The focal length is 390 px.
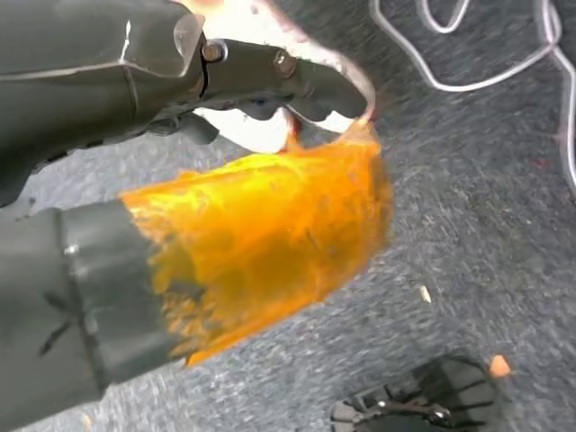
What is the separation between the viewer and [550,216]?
51.0 cm

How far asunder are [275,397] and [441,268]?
0.324m

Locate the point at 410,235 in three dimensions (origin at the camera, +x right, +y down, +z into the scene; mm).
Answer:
(175, 28, 573)

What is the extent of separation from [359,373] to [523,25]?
542mm

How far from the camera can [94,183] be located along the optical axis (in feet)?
2.716

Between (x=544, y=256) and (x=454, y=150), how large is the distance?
6.96 inches

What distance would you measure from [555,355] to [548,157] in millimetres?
246

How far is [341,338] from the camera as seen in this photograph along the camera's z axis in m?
0.592

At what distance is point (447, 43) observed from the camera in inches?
23.33

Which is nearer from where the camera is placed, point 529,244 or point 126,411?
point 529,244

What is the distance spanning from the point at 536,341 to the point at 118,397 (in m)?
0.702

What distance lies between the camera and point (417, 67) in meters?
0.606

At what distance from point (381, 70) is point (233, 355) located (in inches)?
20.77

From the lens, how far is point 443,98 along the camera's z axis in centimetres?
58.3

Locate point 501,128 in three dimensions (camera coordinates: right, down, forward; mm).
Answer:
(290, -120, 547)

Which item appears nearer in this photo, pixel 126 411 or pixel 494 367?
pixel 494 367

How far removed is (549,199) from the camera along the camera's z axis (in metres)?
0.513

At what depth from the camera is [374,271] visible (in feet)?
1.928

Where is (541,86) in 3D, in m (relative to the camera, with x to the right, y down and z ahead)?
(0.335, -0.172, 0.535)

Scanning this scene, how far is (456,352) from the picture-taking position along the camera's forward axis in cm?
52.8
